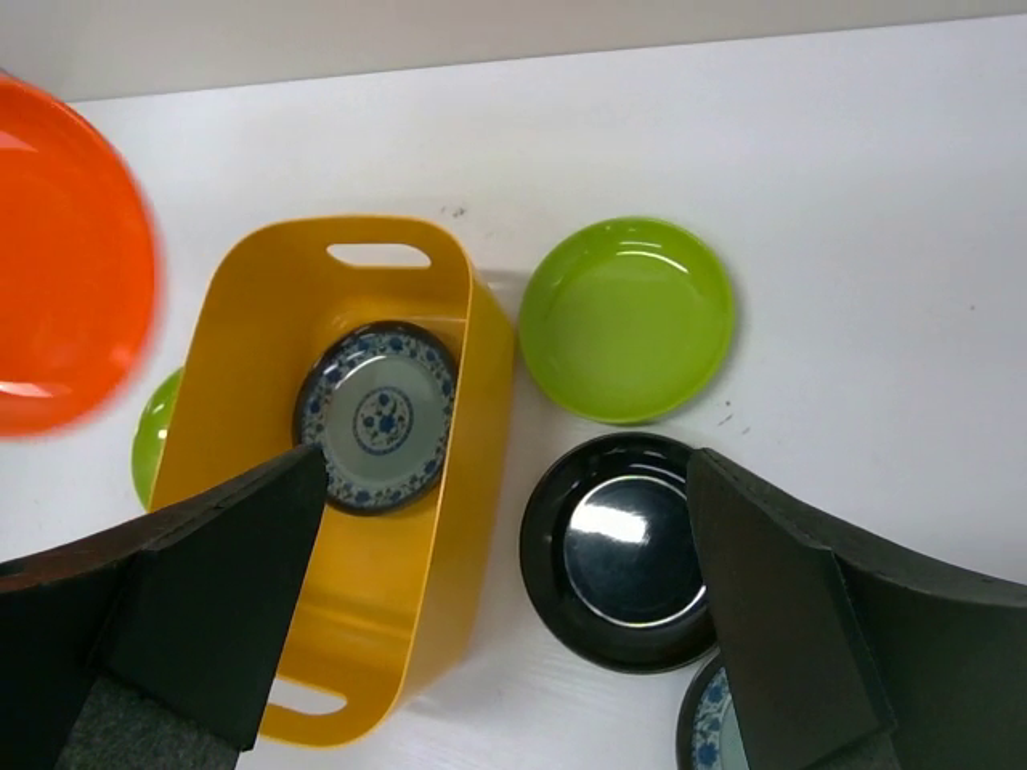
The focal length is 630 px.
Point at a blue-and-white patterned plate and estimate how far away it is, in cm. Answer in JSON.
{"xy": [376, 400], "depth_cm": 49.1}
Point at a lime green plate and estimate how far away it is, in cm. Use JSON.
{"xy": [629, 305], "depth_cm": 45.5}
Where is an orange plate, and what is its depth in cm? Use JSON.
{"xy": [81, 249], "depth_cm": 26.1}
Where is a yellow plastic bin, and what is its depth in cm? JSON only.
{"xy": [382, 618], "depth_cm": 46.2}
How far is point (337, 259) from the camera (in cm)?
47.5
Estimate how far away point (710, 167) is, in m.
0.464
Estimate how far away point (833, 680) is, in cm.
7.8
